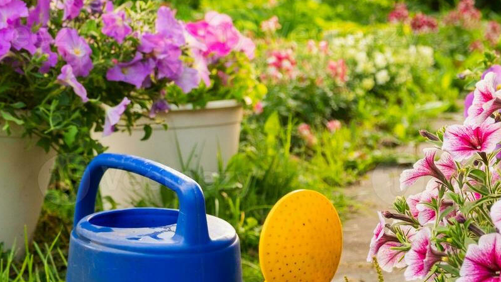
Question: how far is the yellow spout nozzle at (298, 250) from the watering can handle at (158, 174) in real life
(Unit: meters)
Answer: around 0.20 metres

